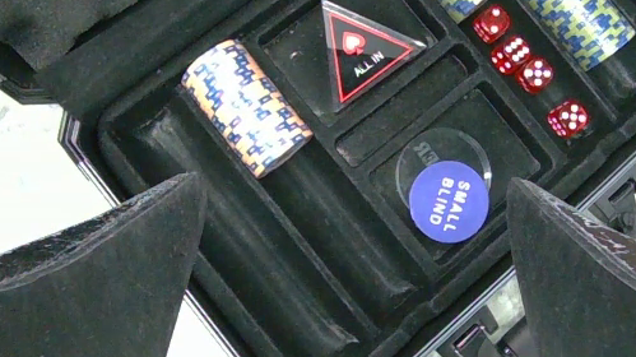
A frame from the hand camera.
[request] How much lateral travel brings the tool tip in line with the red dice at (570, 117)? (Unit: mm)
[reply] My estimate is 124 millimeters right.
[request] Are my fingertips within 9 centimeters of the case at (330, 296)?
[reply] no
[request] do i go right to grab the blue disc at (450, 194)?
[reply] yes
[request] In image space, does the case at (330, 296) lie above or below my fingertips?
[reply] In the image, the case at (330, 296) is below the fingertips.
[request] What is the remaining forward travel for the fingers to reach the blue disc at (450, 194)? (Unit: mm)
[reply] 93 millimeters along the approach axis.
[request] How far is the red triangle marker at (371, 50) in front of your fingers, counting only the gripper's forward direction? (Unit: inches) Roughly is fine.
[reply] 7 inches ahead.
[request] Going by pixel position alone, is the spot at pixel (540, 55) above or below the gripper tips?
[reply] In the camera image, the spot at pixel (540, 55) is above the gripper tips.
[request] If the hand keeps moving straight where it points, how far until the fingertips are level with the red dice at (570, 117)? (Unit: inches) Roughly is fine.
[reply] 5 inches along the approach axis.
